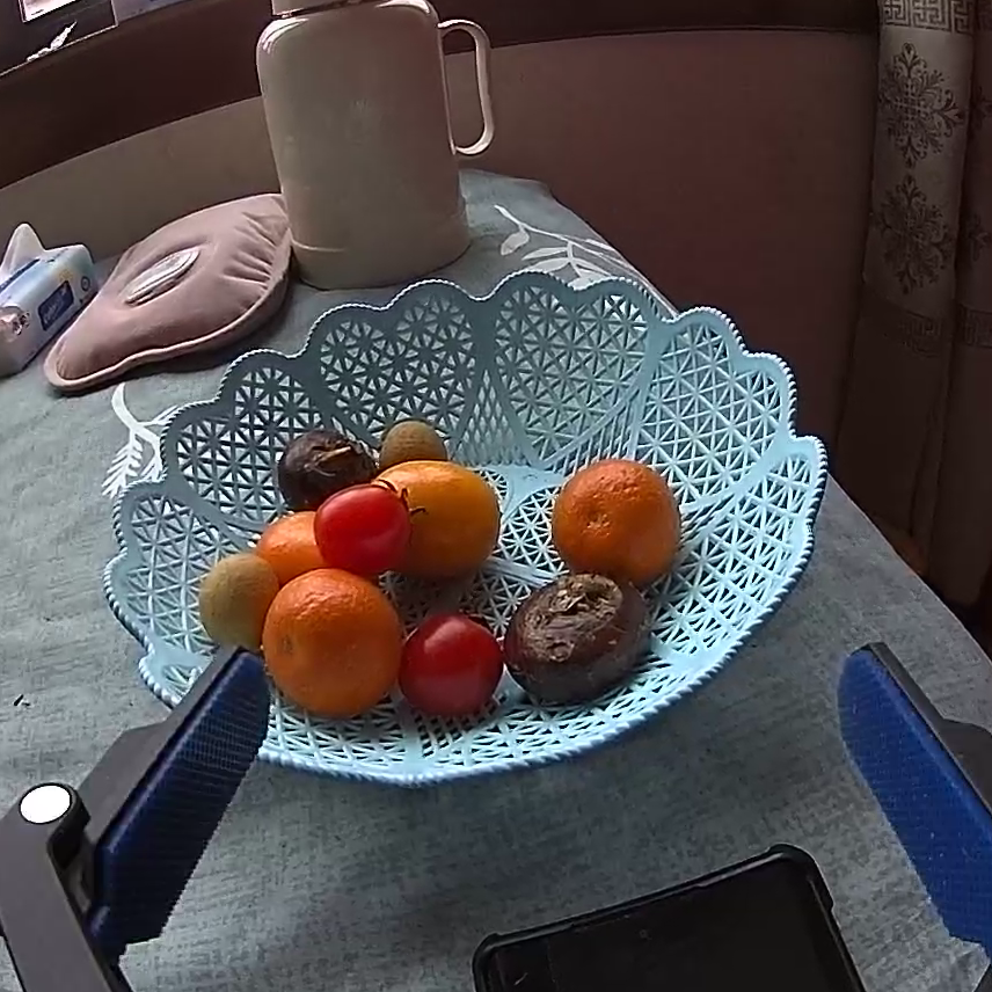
Prompt: what move in the camera's directions, left/right, up/down and forward/back, gets the light blue lattice basket seen at 539,377 to where the tomato seen at 449,658 is?
A) left: 0.02 m, up: 0.09 m and back: 0.11 m
B) left: 0.02 m, down: 0.09 m and back: 0.11 m
C) right: 0.02 m, up: 0.09 m and back: 0.11 m
D) right: 0.02 m, down: 0.09 m and back: 0.11 m
Response: B)

Prompt: In this gripper camera view, is the tomato seen at 449,658 too wide to fit between fingers that open to 0.01 m?
A) Yes
B) No
Response: A)

